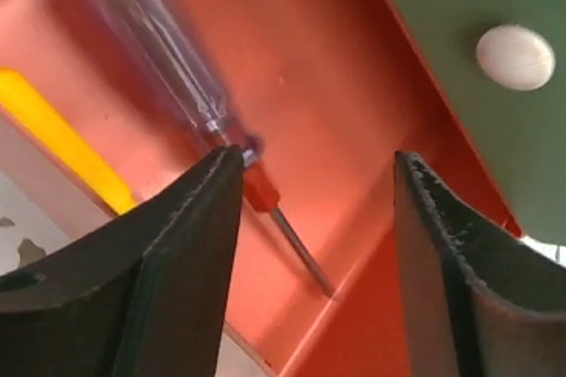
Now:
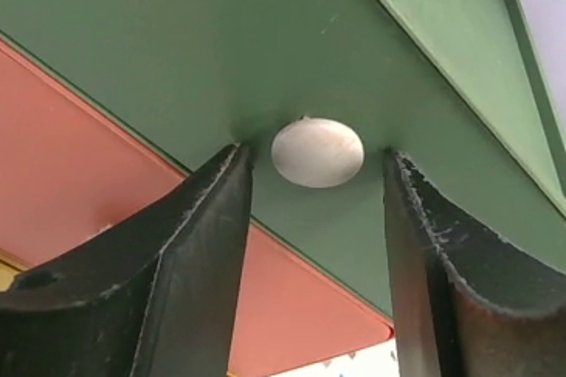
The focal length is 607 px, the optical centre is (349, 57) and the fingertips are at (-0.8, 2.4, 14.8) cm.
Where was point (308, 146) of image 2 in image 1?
[509, 48]
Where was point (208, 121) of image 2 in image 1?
out of view
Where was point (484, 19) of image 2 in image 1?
out of view
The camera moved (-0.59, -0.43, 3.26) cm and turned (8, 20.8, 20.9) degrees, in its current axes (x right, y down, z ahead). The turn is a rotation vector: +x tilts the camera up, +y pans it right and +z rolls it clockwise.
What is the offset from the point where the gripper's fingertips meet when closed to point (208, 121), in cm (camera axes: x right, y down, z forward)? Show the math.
Match in image 1: out of view, so can't triangulate
Estimated depth: about 13.8 cm
Right of the camera = (x - centre x) * depth / focal length = (208 - 349) * 13.8 / 607 = -3.2 cm
Down from the camera = (y - centre y) * depth / focal length = (121 - 57) * 13.8 / 607 = 1.5 cm
From the fingertips = (right, down, depth) - fingertips = (-3.2, 1.5, 13.8) - (-0.8, 2.4, 14.8) = (-2.4, -0.9, -1.0) cm
Between the fingers? maybe
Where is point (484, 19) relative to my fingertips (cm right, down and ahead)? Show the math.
Match in image 1: out of view, so can't triangulate
Estimated depth: about 21.5 cm
Right of the camera = (x - centre x) * depth / focal length = (484 - 349) * 21.5 / 607 = 4.8 cm
Down from the camera = (y - centre y) * depth / focal length = (19 - 57) * 21.5 / 607 = -1.3 cm
From the fingertips = (right, down, depth) - fingertips = (4.8, -1.3, 21.5) - (-0.8, 2.4, 14.8) = (5.6, -3.7, 6.7) cm
Between the fingers? no
